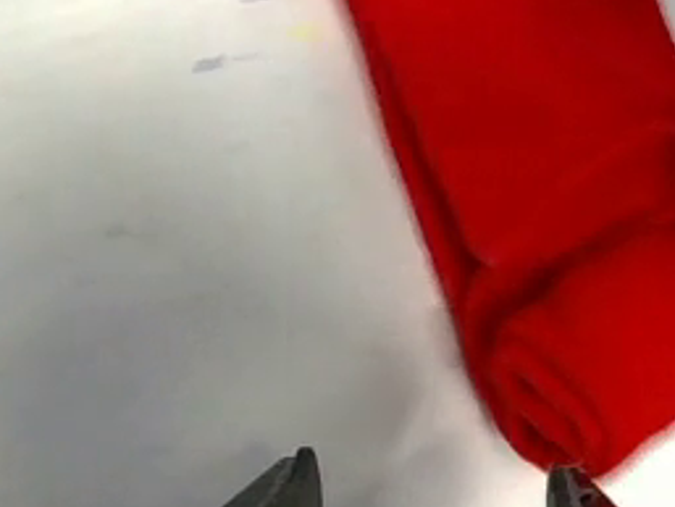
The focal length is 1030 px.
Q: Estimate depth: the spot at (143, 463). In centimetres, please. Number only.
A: 15.8
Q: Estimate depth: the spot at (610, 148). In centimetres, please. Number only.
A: 19.7
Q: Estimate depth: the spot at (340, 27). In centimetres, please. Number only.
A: 18.3
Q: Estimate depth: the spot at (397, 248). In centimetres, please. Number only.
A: 18.7
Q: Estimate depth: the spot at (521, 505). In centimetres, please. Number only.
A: 20.0
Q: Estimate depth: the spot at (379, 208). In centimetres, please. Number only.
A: 18.5
